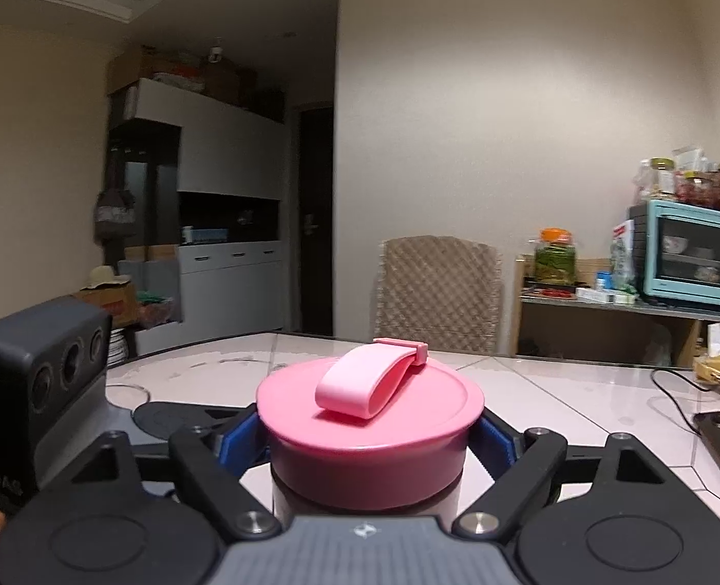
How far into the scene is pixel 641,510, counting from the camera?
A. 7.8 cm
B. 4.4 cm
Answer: B
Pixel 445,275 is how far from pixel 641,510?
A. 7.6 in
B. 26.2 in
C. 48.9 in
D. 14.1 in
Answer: C
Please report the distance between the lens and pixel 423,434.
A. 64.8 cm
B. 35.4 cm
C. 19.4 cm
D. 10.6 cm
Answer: D
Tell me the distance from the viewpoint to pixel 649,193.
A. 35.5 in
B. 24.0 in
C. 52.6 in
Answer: A
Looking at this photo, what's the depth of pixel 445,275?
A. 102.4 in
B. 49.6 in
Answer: B
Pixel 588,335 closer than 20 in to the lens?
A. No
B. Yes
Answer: A
